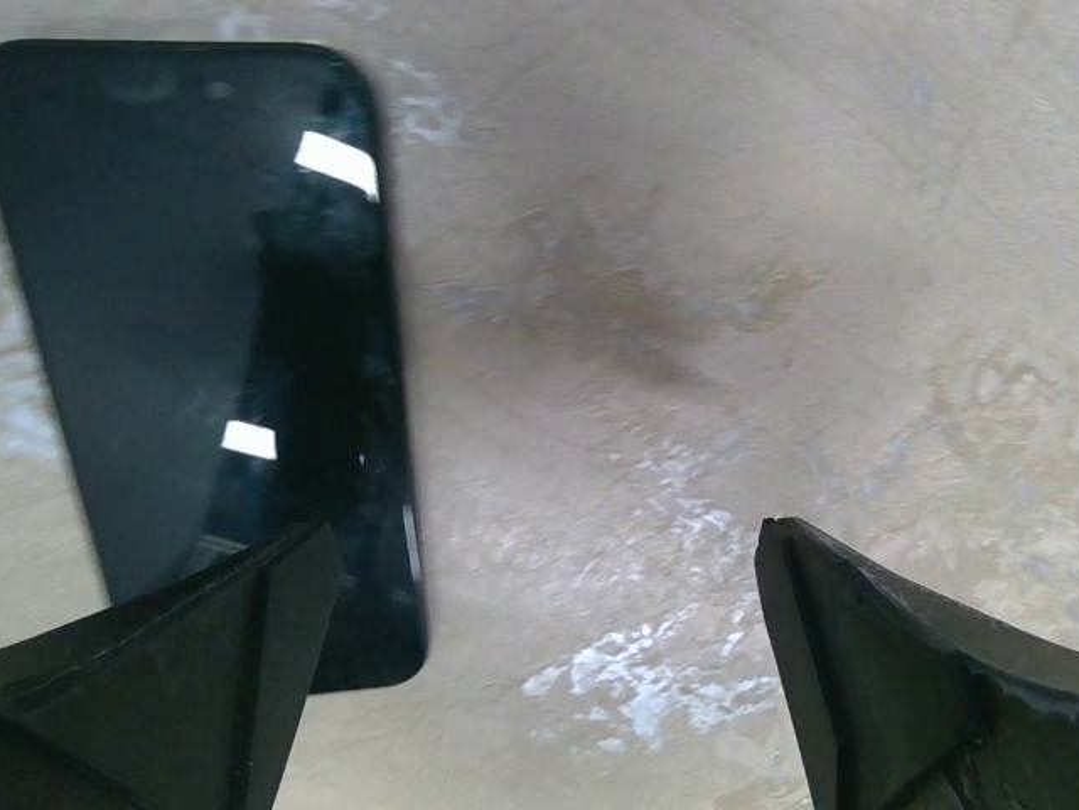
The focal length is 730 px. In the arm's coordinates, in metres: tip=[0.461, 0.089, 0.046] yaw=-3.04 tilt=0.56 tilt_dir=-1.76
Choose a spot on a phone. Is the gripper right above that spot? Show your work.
Phone: pixel (181, 156)
Going straight down, the gripper lands at: (531, 475)
Offset right in the picture ≈ -0.068 m
Offset up in the picture ≈ 0.073 m
Picture right, in the arm's axes = (cos(yaw), sin(yaw)) = (cos(-3.04), sin(-3.04)) = (-0.995, -0.101)
Picture up, in the arm's axes = (-sin(yaw), cos(yaw)) = (0.101, -0.995)
Move = offset right * picture right + offset up * picture up = -0.068 * (-0.995, -0.101) + 0.073 * (0.101, -0.995) = (0.075, -0.066) m
New position = tip + move = (0.461, 0.089) + (0.075, -0.066) = (0.536, 0.023) m
Distance to move = sqrt(0.075^2 + (-0.066)^2) = 0.100 m
Lined up (within 0.02 m)? 0.100 >= 0.02, so no
